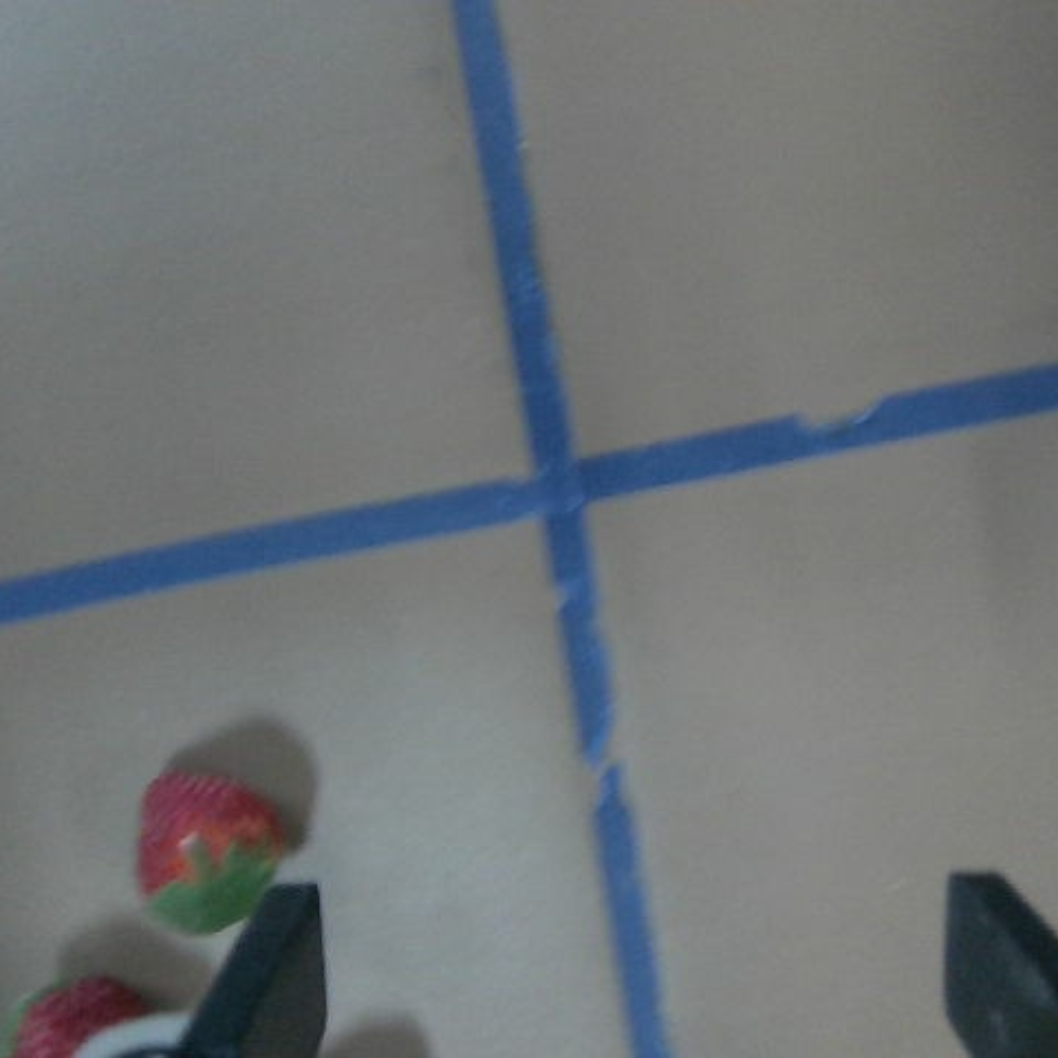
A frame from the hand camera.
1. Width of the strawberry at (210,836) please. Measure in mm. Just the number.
29
